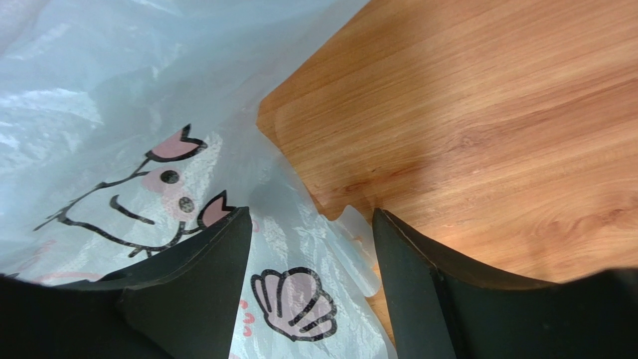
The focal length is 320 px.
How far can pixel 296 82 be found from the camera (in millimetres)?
132

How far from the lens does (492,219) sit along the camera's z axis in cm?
14.5

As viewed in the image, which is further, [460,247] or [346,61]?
[460,247]

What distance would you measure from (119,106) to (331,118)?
91mm

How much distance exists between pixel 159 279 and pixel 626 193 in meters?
0.17

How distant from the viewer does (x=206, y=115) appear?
0.451 ft

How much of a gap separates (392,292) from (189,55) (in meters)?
0.12

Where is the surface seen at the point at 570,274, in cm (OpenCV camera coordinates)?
(12.1, 4.6, 15.1)

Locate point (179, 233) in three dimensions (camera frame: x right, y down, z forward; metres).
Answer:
(-0.067, 0.027, 0.159)

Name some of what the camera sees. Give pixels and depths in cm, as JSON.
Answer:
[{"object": "plastic bag", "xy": [75, 89], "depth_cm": 13.7}]

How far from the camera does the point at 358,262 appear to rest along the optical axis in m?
0.16

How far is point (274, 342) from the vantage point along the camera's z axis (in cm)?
18.1

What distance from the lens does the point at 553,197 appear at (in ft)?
0.45

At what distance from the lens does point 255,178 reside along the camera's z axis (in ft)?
0.49

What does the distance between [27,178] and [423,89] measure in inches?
7.43

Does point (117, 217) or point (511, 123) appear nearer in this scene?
point (511, 123)

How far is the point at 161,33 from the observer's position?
123mm

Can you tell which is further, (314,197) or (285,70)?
(314,197)
